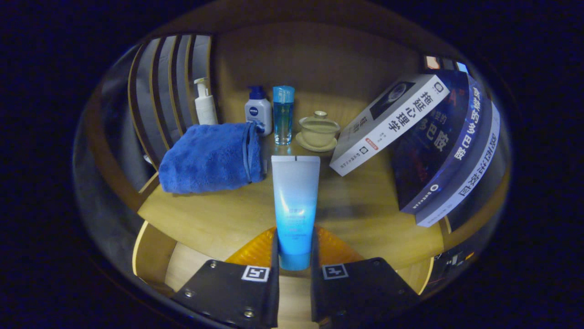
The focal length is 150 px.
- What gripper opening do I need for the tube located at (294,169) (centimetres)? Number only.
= 3.1
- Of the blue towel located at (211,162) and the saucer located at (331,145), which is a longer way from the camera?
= saucer
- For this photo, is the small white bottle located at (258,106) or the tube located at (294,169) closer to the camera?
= tube
